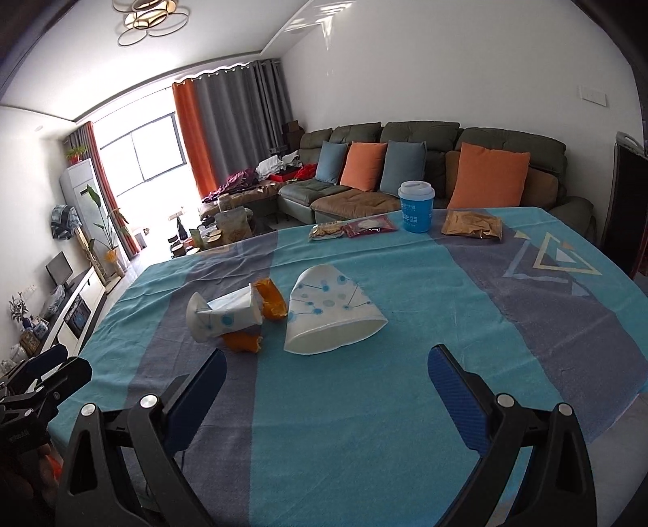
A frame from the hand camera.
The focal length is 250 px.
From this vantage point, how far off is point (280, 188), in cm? Approximately 241.6 centimetres.
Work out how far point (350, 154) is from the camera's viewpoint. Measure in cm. That's 188.1 centimetres.
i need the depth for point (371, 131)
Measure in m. It's roughly 1.869 metres from the lens.
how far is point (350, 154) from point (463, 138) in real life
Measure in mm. Straight line: 955 millimetres.
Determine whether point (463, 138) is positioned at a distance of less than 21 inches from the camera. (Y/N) N
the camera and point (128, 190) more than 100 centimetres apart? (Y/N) Y
